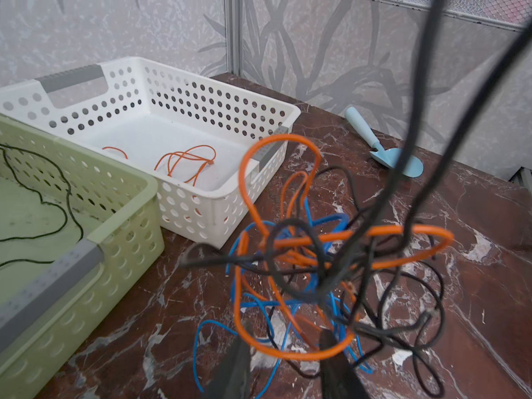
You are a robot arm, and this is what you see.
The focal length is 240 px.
* **fingertip-to-light blue trowel at 387,152 lateral offset:** Right 18.8 cm
* **distance, fingertips to the white basket at 205,109:** 38.2 cm
* **the light blue trowel at 387,152 distance from viewpoint:** 43.4 cm
